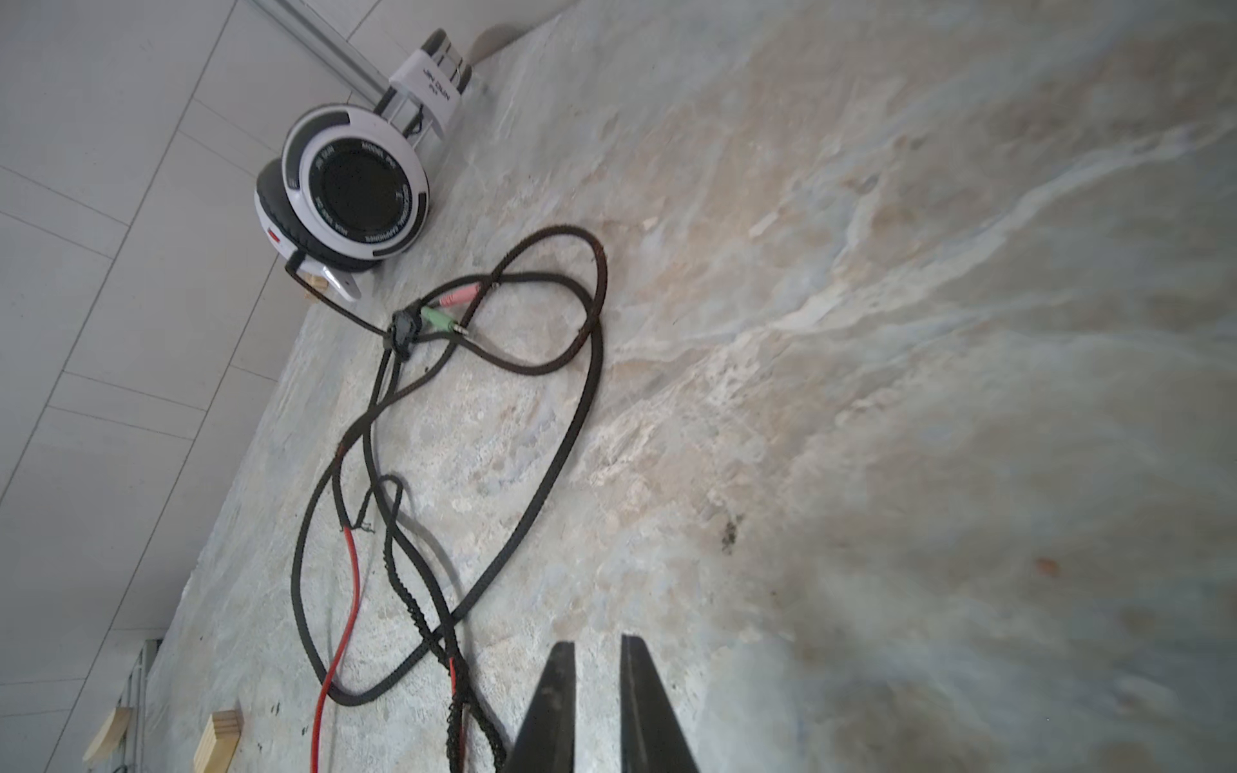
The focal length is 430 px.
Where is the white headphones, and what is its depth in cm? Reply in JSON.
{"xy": [341, 194], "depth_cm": 31.5}
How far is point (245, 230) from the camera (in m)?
0.54
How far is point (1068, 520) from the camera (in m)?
0.09
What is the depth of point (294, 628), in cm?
30.2
